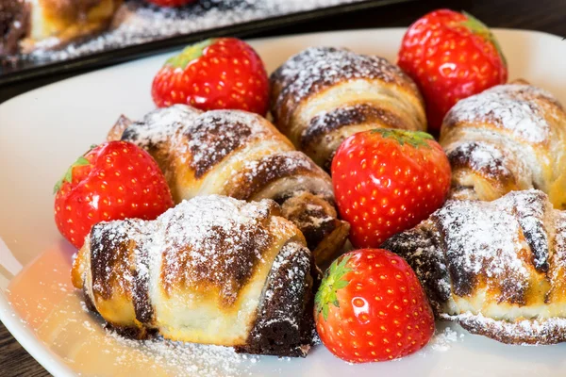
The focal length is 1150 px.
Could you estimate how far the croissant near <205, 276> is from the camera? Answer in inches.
13

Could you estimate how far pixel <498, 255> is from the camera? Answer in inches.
13

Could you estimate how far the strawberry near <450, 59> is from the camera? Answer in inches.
17

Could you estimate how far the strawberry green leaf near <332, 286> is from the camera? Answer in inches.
13

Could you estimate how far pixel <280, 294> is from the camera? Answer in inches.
13

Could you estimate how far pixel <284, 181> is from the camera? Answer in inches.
15

